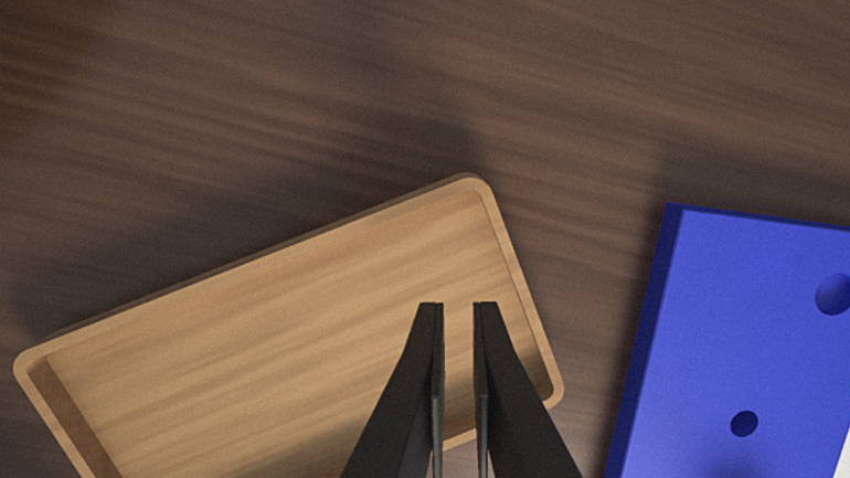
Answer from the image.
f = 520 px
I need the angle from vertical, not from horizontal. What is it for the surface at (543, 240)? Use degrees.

90

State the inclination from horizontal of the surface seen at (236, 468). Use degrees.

0

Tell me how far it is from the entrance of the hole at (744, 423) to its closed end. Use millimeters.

8

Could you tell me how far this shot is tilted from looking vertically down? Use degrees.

15

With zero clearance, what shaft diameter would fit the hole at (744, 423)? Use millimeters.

10

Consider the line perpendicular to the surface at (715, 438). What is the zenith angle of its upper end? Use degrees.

0

